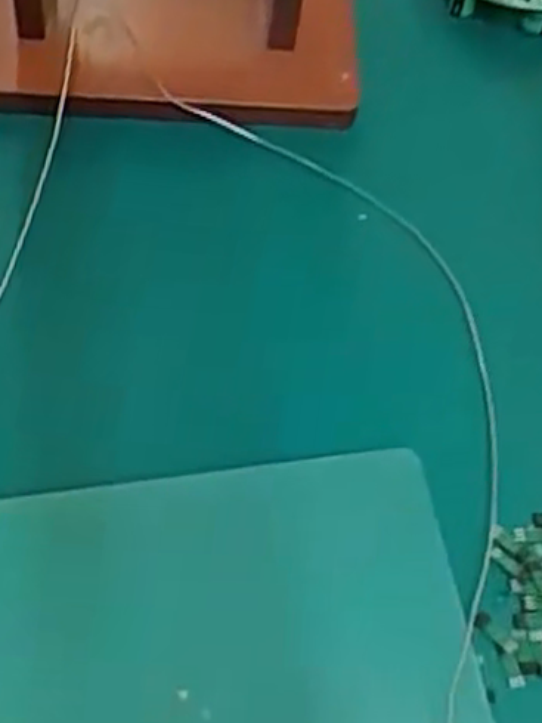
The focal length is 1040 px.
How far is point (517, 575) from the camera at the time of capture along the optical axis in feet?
0.940

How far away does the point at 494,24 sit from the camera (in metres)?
0.393

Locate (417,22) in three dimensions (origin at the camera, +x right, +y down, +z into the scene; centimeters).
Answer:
(5.6, -13.1, 41.1)

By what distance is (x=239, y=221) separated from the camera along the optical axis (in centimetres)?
35.3

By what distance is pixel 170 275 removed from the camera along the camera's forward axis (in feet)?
1.143

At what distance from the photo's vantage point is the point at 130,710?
9.99 inches

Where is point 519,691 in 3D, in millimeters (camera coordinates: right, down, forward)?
(63, 85, 272)

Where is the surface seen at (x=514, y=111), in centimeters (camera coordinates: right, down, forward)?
(8.8, -9.1, 39.1)

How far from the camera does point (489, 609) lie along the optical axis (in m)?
0.281

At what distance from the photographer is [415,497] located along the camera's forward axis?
28.5 cm

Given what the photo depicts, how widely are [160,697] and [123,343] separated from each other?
125 millimetres

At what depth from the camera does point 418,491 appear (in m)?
0.286

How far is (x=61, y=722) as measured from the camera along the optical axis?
25.1cm
